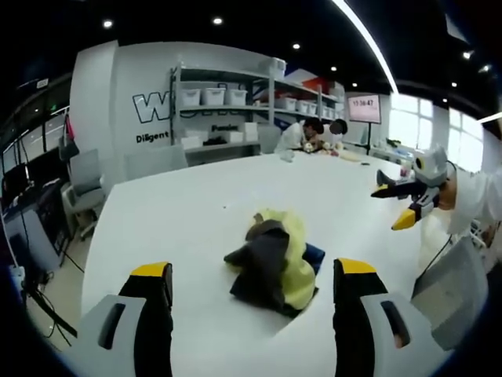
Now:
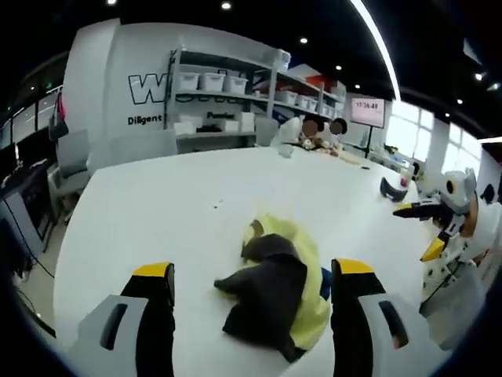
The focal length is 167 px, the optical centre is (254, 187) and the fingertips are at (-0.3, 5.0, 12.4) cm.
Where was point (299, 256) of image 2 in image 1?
[284, 229]
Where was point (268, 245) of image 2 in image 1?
[264, 226]
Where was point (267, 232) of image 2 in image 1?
[265, 219]
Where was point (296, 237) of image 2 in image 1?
[285, 218]
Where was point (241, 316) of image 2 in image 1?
[244, 282]
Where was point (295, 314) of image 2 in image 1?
[282, 273]
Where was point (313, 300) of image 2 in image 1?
[297, 263]
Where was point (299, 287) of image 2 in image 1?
[282, 250]
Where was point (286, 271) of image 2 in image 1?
[275, 240]
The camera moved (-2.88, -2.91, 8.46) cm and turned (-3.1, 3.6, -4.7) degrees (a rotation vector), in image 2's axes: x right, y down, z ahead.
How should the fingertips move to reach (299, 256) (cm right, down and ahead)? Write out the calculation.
In image 1: (284, 229)
Lens distortion: too large to triangulate
Estimated depth ~ 21.2 cm
Right of the camera ~ 6.2 cm
Down from the camera ~ 9.5 cm
From the fingertips = (right, down, depth) - fingertips = (6.2, 9.5, 21.2) - (-0.3, 5.0, 12.4) = (6.5, 4.5, 8.8) cm
If I closed now, would that point be between the fingertips? no
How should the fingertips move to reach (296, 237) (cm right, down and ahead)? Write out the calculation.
In image 1: (285, 218)
Lens distortion: small
Without the rotation = (285, 218) rotated by (3.1, -3.6, 4.7) degrees = (272, 210)
Parallax in y = 210 - 237 = -27 px
Pixels from centre = 210 - 187 = 23 px
Depth = (focal length * move down - pixels from centre * move ahead) / parallax = (167 * (-2.91) - 23 * 8.46) / (-27) = (-485.97 - 194.58) / (-27) = -680.55 / (-27) = 25.2 cm
Right of the camera ~ 6.6 cm
Down from the camera ~ 7.9 cm
From the fingertips = (right, down, depth) - fingertips = (6.6, 7.9, 25.2) - (-0.3, 5.0, 12.4) = (6.9, 2.9, 12.8) cm
If I closed now, would that point be between the fingertips? no
